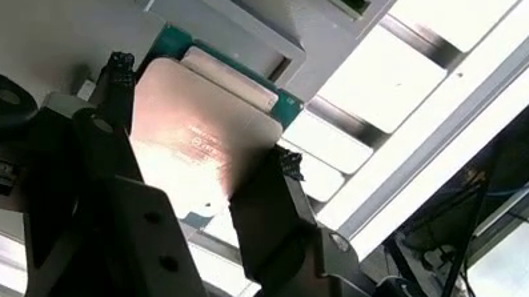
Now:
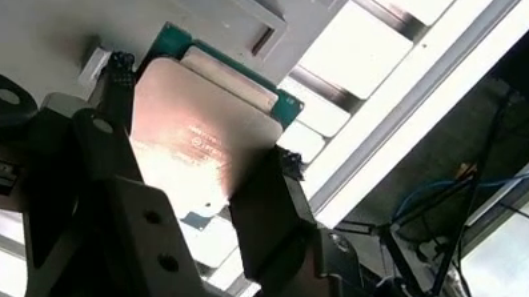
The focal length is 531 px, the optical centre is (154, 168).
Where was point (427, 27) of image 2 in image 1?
[463, 54]
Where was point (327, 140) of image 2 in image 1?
[347, 177]
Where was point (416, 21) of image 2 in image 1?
[450, 47]
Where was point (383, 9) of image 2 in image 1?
[412, 33]
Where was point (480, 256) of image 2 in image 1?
[487, 266]
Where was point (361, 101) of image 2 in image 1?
[386, 135]
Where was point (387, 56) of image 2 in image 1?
[416, 86]
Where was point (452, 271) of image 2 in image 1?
[459, 281]
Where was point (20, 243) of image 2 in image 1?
[5, 285]
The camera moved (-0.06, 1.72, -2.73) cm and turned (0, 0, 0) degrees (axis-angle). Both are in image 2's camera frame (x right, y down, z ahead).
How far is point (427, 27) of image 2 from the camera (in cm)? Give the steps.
Same point in image 1: (463, 54)
Lens distortion: small
With the camera's turn undone = (463, 54) rotated by (0, 0, 0) degrees = (463, 54)
Parallax in x = 463 − 427 = 36 px
Pixels from centre = 463 − 154 = 309 px
Depth = (focal length × move right − pixels from centre × move ahead) / parallax = (531 × (-0.06) − 309 × (-2.73)) / 36 = (-31.86 − (-843.57)) / 36 = 811.71 / 36 = 22.5 cm
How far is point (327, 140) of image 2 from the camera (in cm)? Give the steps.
Same point in image 1: (347, 177)
Lens distortion: small
With the camera's turn undone = (347, 177) rotated by (0, 0, 0) degrees = (347, 177)
Parallax in y = 177 − 140 = 37 px
Pixels from centre = 177 − 168 = 9 px
Depth = (focal length × move down − pixels from centre × move ahead) / parallax = (531 × 1.72 − 9 × (-2.73)) / 37 = (913.32 − (-24.57)) / 37 = 937.89 / 37 = 25.3 cm
